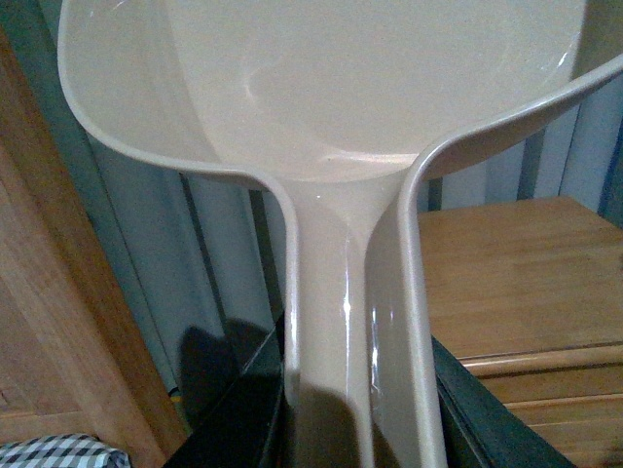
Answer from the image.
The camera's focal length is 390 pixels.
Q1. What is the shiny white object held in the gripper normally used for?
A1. Scooping up soup

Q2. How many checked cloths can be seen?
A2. There is one checked cloth.

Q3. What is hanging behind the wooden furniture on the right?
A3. A bluish-grey curtain

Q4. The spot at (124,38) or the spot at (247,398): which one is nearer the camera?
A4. The spot at (247,398).

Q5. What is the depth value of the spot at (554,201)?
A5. Roughly 30.8 inches.

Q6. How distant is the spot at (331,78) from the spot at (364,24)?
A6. Roughly 1.1 inches.

